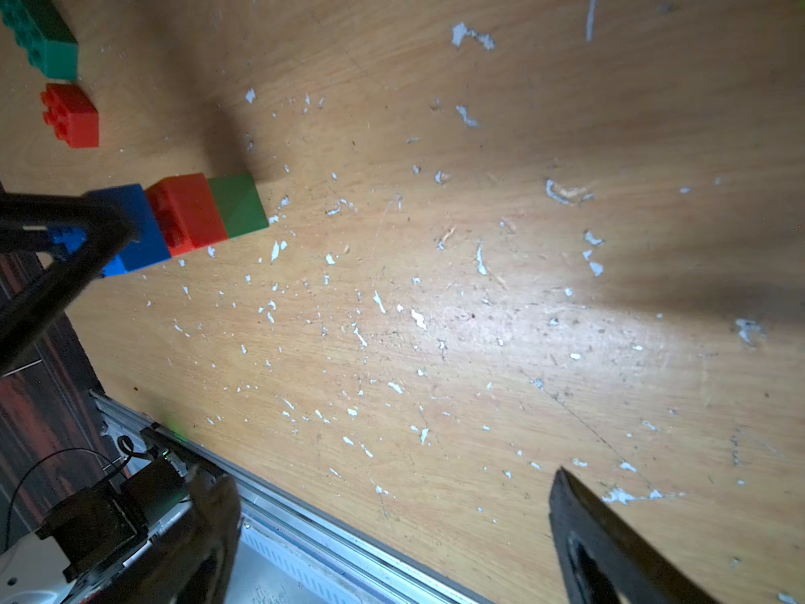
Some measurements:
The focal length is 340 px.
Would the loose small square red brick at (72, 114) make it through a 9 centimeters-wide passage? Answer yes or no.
yes
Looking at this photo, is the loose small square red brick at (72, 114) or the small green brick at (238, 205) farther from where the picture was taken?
the loose small square red brick
